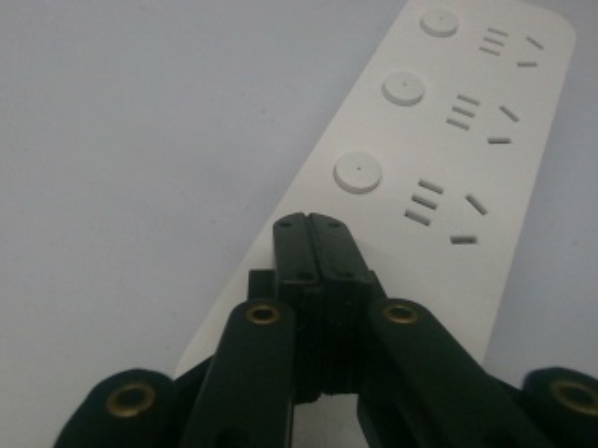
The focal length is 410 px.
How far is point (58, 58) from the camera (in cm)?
20.2
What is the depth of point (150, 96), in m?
0.19
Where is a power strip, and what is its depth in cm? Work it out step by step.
Location: (419, 168)
Endpoints: (310, 157), (505, 281)
Apparent size = sqrt((505 - 310)^2 + (281 - 157)^2) = 231 px
Physical size ≈ 6.9 cm
Distance from the camera = focal length * physical size / apparent size = 410 * 6.9 / 231 = 12.2 cm
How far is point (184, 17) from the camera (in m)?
0.22
